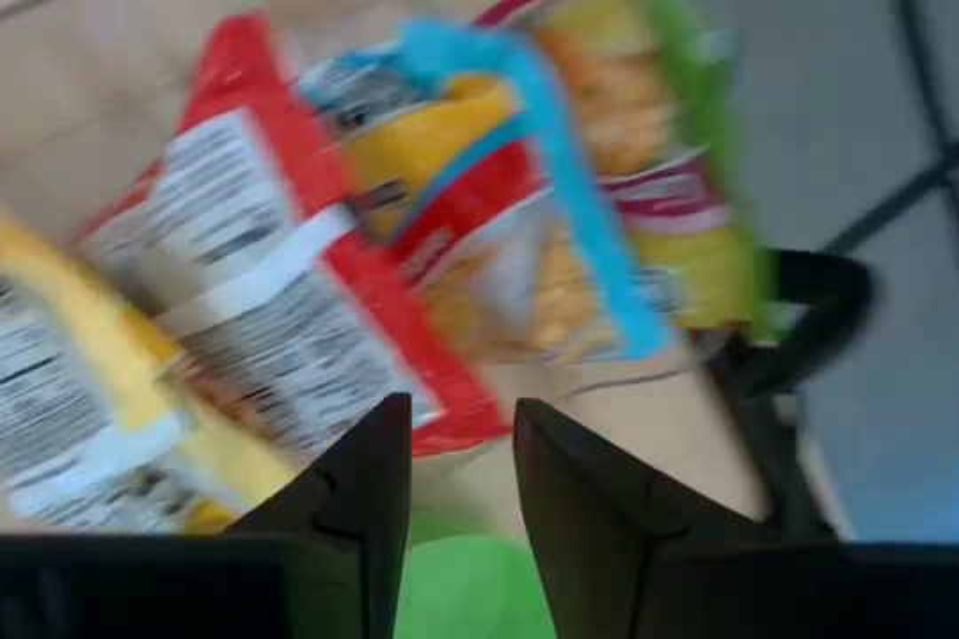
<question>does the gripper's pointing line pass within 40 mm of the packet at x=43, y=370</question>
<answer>No</answer>
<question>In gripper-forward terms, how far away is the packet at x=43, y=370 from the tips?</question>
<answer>21 mm</answer>
